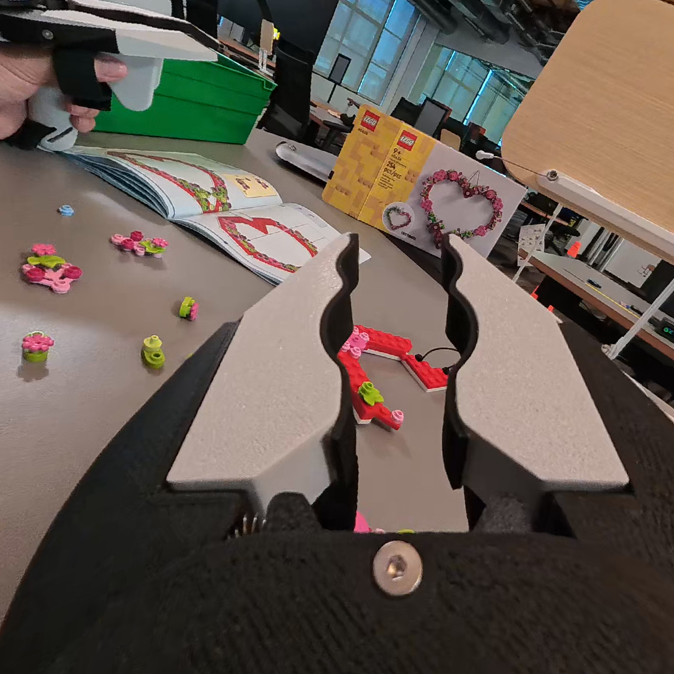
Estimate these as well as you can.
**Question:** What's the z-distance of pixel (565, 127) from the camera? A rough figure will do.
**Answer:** It's about 0.40 m away.

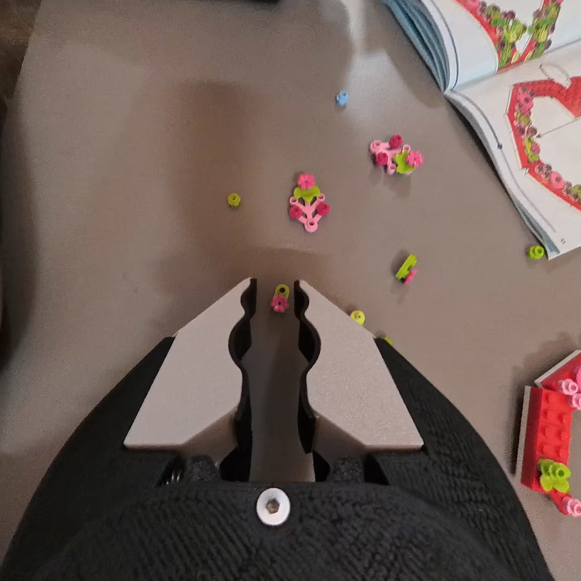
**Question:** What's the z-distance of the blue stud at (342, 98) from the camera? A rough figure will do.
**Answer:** It's about 0.19 m away.

